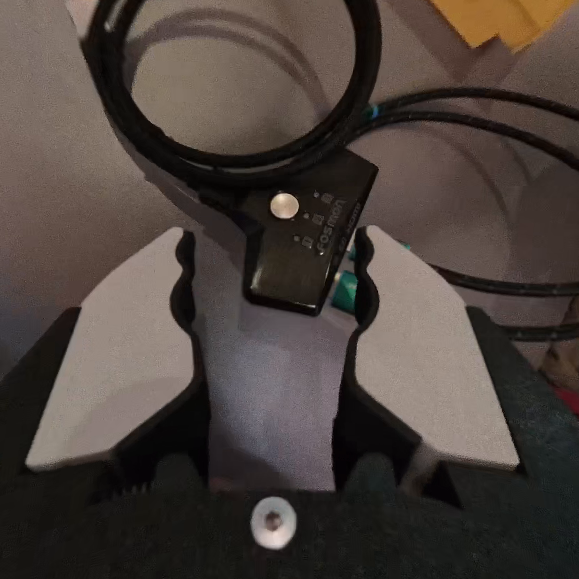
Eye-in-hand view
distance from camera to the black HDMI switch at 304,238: 17.6 centimetres
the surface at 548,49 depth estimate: 30.8 centimetres
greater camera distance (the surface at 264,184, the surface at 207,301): the surface at 207,301
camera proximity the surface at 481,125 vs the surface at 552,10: the surface at 552,10
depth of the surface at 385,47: 26.5 centimetres
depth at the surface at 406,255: 11.0 centimetres
